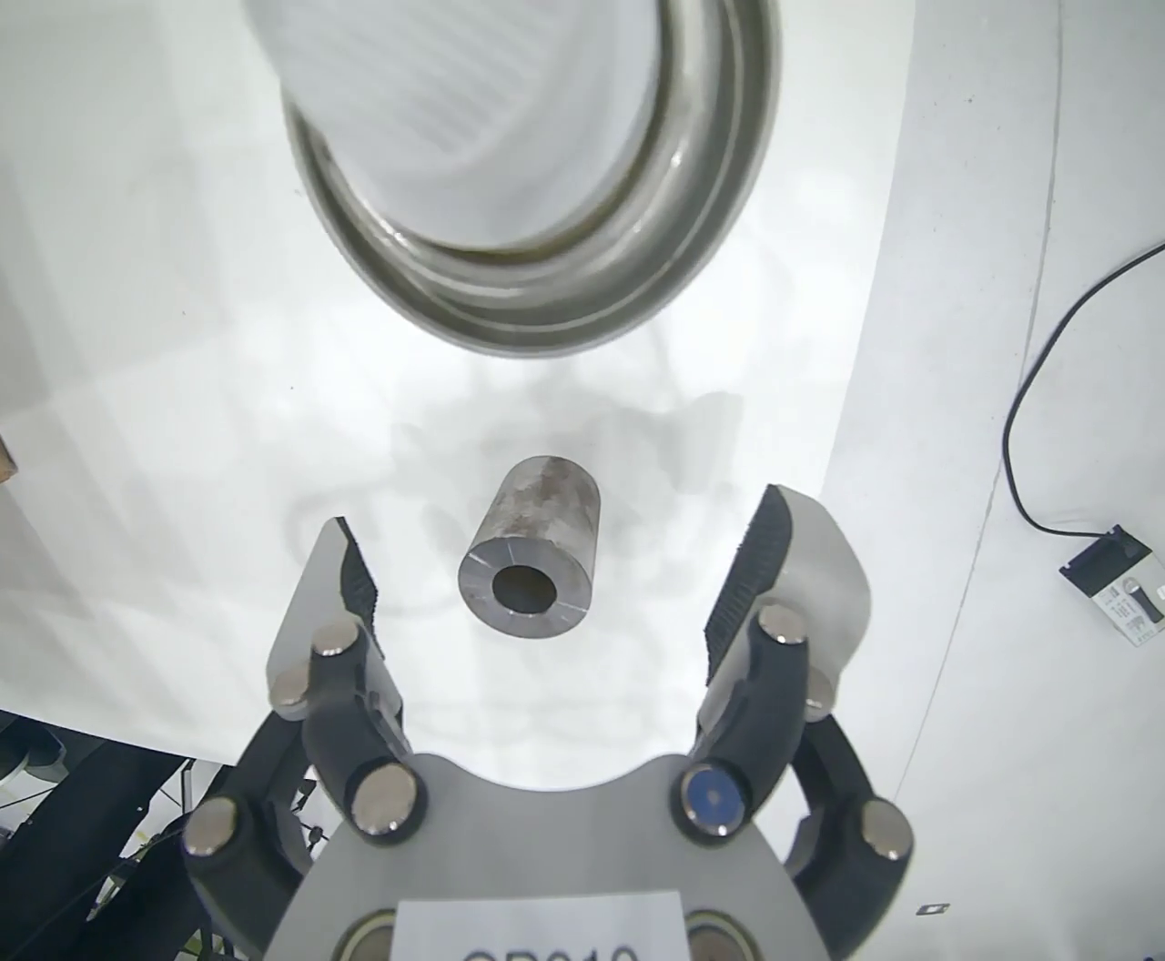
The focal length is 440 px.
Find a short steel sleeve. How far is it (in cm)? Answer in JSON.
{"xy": [545, 547], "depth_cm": 11.5}
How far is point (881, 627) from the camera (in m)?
0.895
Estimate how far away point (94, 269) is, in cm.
14.9
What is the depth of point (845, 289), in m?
0.116
